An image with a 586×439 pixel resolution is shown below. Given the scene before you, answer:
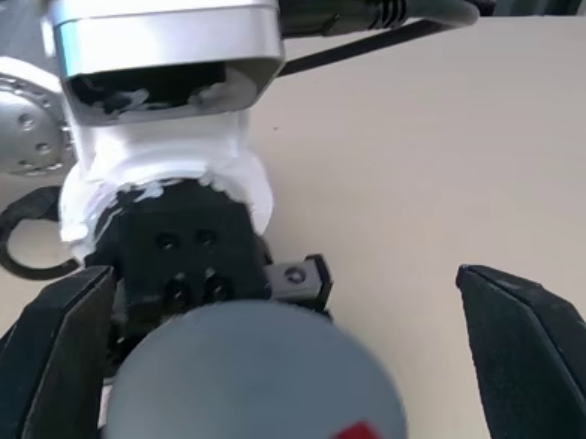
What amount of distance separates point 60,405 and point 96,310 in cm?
2.4

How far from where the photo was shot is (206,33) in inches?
5.20

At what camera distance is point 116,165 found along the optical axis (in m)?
0.158

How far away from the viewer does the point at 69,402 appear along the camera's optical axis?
8.6cm

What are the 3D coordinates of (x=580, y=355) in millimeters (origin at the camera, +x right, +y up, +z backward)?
(43, -21, -91)

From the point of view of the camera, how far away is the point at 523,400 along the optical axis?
0.325ft

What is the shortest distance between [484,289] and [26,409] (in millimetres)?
84

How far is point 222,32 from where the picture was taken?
0.133 meters

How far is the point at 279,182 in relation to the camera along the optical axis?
48.0cm

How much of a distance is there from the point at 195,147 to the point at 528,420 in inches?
4.24

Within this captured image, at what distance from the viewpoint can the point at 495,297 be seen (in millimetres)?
113

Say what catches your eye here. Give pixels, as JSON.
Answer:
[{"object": "grey cap", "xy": [258, 418]}]

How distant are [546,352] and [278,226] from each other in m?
0.352

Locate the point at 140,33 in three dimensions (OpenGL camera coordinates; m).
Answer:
(-0.033, 0.040, -0.128)

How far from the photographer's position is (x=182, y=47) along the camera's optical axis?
13.1cm
